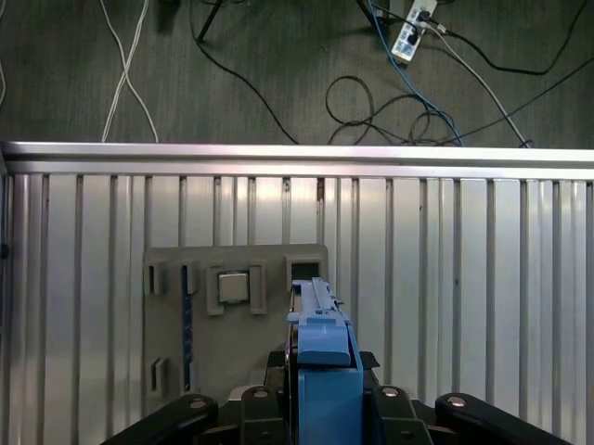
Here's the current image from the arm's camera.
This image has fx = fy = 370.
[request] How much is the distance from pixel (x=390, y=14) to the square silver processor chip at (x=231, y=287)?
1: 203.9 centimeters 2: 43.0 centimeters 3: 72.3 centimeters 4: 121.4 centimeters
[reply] 4
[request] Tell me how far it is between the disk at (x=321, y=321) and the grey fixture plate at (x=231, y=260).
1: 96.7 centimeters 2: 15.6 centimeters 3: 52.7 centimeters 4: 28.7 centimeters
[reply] 4
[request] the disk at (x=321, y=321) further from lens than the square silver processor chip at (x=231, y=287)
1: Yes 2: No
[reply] 2
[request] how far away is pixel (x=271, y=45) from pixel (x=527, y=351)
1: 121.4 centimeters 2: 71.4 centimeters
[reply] 1
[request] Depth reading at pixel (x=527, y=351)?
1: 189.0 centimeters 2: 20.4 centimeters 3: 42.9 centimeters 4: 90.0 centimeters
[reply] 3
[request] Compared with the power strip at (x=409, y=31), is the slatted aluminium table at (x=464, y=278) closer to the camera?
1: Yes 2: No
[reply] 1
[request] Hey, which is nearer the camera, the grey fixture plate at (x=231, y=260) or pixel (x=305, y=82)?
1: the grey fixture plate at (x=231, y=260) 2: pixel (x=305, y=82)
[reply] 1
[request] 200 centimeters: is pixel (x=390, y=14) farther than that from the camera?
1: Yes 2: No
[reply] 2
